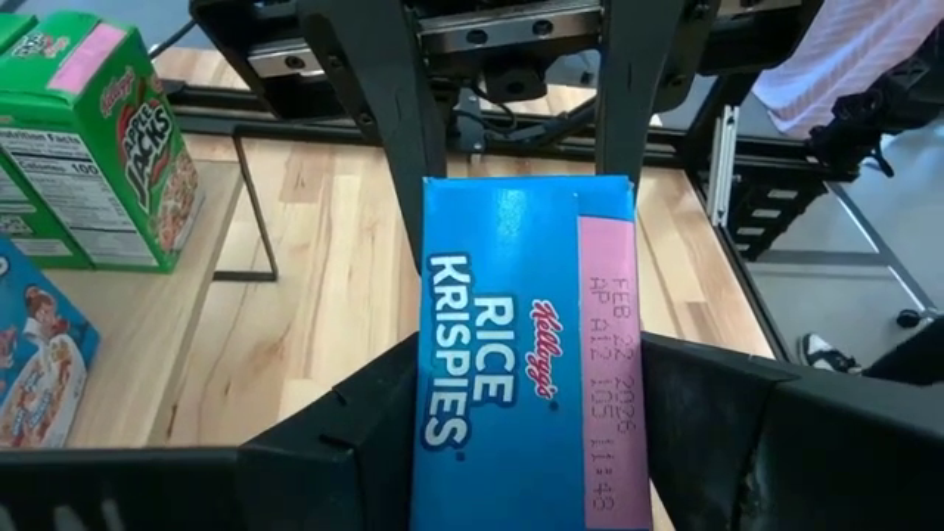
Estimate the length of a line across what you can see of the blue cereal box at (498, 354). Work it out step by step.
Actual size ≈ 4.1 cm
Opposite edges: (419, 356), (637, 352)
Size in pixels = √((637 − 419)² + (356 − 352)²) = 218 px
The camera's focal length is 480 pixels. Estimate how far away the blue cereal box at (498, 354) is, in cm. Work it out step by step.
Distance = focal length × actual size ÷ size in pixels = 480 × 4.1 ÷ 218 = 9.0 cm
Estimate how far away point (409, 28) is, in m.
0.13
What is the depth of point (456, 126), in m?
0.64
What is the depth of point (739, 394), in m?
0.07
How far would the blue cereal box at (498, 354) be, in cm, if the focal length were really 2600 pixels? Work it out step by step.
Distance = focal length × actual size ÷ size in pixels = 2600 × 4.1 ÷ 218 = 48.9 cm
